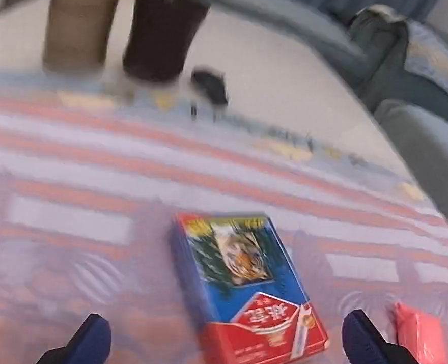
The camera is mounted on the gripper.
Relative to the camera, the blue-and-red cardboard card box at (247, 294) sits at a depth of 6 inches.
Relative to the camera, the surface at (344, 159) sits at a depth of 13 inches.
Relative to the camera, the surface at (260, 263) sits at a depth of 6 inches.
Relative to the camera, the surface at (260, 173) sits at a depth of 10 inches.
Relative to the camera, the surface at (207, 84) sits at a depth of 13 inches.
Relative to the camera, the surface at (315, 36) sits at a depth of 38 inches.
